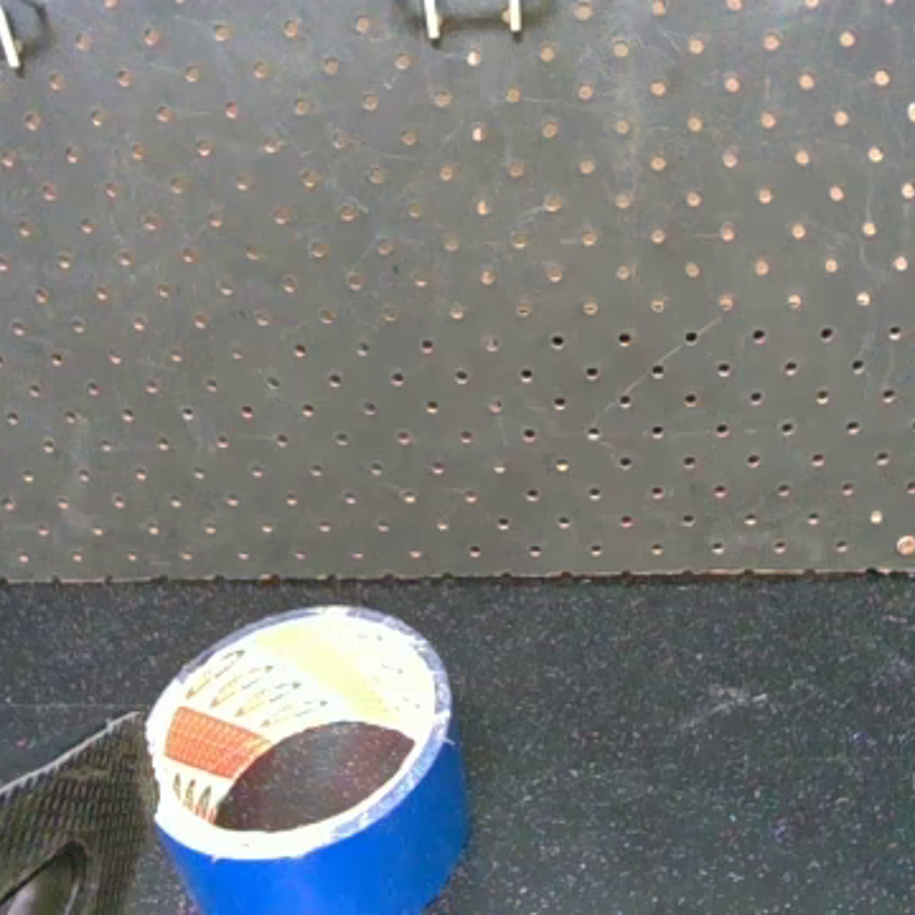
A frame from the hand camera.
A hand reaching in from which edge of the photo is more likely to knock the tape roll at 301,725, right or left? left
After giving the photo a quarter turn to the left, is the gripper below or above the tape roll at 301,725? above
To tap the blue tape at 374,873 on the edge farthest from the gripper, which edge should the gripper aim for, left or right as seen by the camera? left
